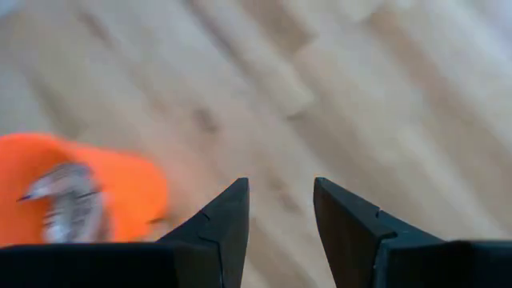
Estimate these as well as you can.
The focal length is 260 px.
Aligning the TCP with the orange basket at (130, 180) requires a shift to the left.
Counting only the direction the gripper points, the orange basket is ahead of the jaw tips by 10.8 centimetres.
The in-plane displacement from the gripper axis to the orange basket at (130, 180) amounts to 12.7 centimetres left and 5.6 centimetres down.
